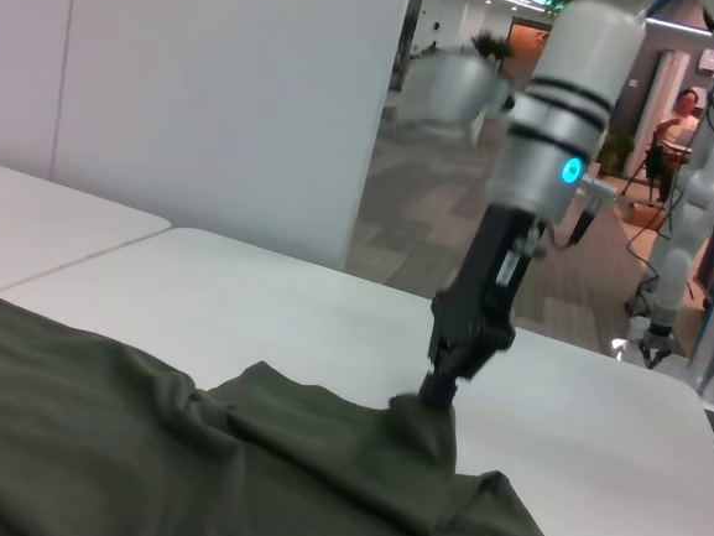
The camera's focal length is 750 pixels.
Question: Given the spot at pixel (442, 384) and the spot at pixel (604, 307), return the one farther from the camera.
Answer: That would be the spot at pixel (604, 307).

Question: What's the distance from my viewpoint to the spot at pixel (173, 331)?
Answer: It's 23.8 in away.

Question: Can you tell me which is farther away, the spot at pixel (104, 324) or the spot at pixel (473, 157)?
Answer: The spot at pixel (473, 157).

Question: In this photo, does the spot at pixel (698, 406) lie less than 50 in from the point the shot was taken from?
Answer: Yes

Question: How far from the camera would you say the spot at pixel (517, 261) is?
Answer: Close to 18.1 in.

